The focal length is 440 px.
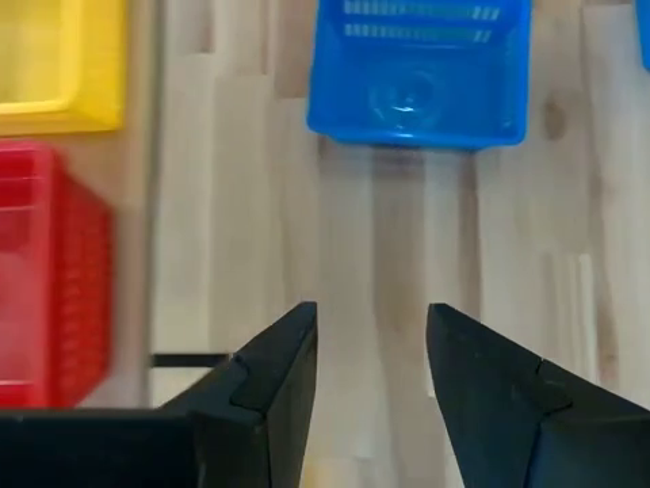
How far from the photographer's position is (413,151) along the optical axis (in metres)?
0.368

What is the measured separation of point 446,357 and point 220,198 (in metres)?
0.316

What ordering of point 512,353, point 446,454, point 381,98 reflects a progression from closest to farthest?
point 512,353 < point 446,454 < point 381,98

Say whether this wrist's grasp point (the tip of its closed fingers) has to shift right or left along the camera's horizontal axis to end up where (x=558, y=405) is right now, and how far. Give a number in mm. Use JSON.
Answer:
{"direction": "right", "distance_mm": 18}

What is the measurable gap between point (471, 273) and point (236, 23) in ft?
0.980

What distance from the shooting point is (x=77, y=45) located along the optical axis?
0.715 feet

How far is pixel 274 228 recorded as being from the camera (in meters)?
0.372

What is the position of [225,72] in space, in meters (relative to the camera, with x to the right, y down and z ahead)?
(-0.087, -0.151, 0.389)

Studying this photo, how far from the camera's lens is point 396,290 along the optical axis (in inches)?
14.08

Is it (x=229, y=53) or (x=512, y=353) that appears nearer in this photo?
(x=512, y=353)

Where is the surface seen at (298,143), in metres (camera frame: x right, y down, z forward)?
(-0.022, -0.086, 0.377)

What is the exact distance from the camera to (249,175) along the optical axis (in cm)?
37.8

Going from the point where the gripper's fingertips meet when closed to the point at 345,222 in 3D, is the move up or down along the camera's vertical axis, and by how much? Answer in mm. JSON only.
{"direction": "up", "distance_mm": 38}

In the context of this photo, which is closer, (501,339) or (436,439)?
(501,339)

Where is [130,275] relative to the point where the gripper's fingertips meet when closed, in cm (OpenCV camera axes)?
(-11.2, -0.4, 11.5)

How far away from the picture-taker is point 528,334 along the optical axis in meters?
0.345

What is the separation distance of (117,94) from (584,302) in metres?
0.358

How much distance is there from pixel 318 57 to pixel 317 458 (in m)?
0.313

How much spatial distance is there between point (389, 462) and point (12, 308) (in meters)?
0.280

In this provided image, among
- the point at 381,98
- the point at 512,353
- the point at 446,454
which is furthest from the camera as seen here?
the point at 381,98

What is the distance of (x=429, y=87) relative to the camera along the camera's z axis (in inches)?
14.57

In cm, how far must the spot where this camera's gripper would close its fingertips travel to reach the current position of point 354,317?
25.3

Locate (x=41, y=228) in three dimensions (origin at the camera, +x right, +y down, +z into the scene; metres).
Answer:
(-0.103, -0.006, 0.162)

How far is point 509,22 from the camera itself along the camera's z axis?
32.8 cm

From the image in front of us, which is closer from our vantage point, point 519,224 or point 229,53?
point 519,224

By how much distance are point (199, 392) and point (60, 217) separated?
139 millimetres

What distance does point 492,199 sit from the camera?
14.08 inches
